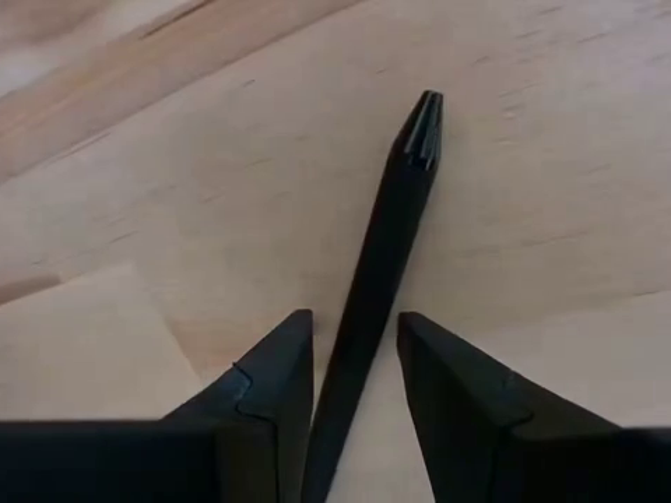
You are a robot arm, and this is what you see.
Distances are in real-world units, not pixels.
[INFO] distance from point (394, 359) to point (294, 259): 3.8 centimeters
[INFO] depth of point (390, 178): 9.4 centimeters
[INFO] point (626, 411) z distance from camera: 11.9 centimeters
